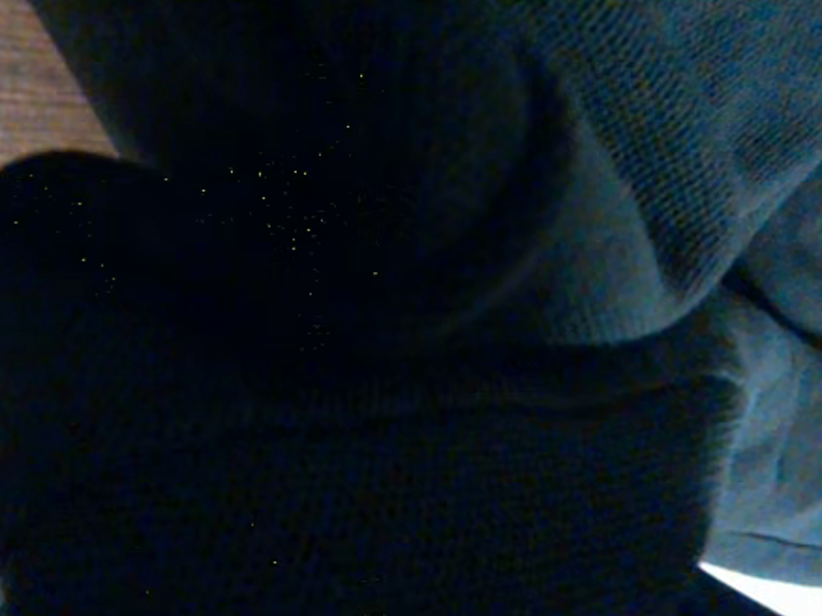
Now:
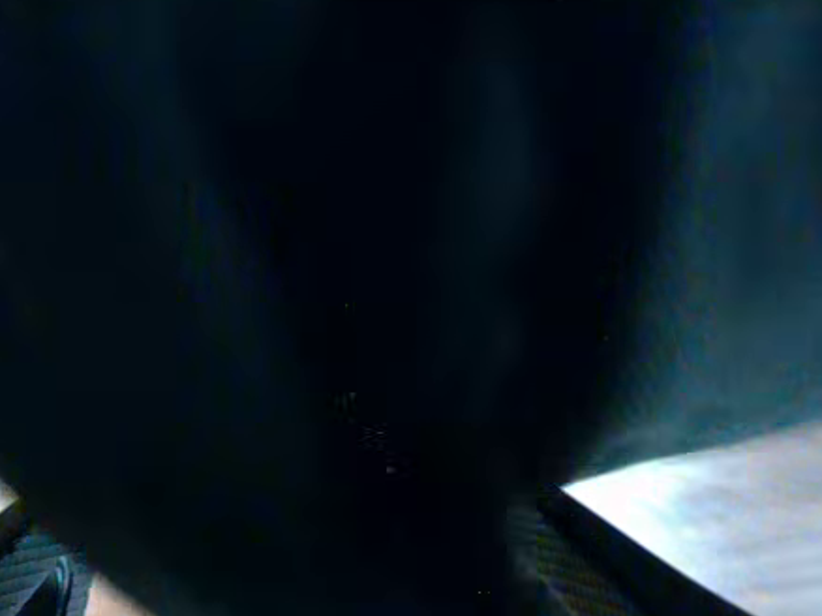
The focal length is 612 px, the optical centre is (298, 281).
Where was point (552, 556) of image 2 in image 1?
on the gripper
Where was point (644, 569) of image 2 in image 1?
on the gripper
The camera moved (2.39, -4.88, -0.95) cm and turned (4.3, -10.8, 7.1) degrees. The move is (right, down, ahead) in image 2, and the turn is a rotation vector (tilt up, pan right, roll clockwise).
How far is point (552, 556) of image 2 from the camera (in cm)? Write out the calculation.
In image 1: it moves with the camera, so can't triangulate
Depth by eye ≈ 7.5 cm
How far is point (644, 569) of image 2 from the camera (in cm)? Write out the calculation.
In image 1: it moves with the camera, so can't triangulate
Depth by eye ≈ 6.2 cm
